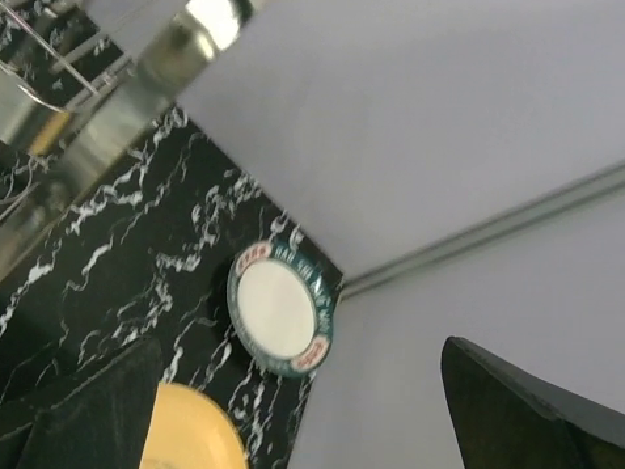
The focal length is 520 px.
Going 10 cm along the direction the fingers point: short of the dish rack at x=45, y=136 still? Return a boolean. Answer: False
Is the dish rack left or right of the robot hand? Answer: left
